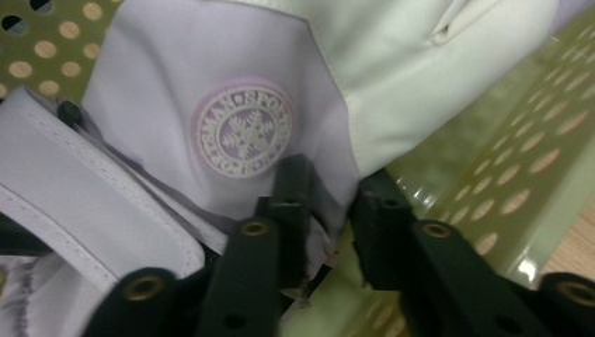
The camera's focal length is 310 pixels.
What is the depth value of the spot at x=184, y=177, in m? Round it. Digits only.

0.09

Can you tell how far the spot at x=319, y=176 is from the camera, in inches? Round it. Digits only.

4

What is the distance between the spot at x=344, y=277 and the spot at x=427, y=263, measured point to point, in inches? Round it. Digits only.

3

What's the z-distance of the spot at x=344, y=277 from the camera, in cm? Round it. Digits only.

13

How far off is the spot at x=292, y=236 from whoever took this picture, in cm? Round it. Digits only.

8

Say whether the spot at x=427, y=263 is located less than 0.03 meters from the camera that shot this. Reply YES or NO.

NO

